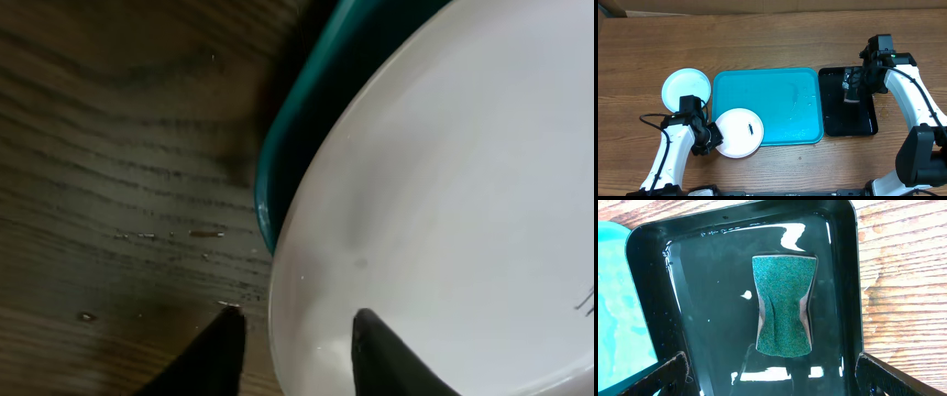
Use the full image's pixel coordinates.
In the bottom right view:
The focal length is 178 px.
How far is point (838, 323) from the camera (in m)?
0.181
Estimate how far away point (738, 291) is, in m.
0.186
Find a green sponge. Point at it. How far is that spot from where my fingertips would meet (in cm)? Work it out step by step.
Where the fingertips would meet: pixel (770, 362), depth ≈ 9.5 cm
Green sponge: pixel (783, 303), depth ≈ 15.5 cm
Forward = object depth − fingertip depth = 15.5 − 9.5 = 6.0 cm
Right of the fingertips ≈ 1.1 cm
Down from the fingertips ≈ -2.9 cm
Straight-line distance = √(forward² + right² + down²) = √(6.0² + 1.1² + (-2.9)²) = 6.8 cm
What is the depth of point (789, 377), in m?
0.201
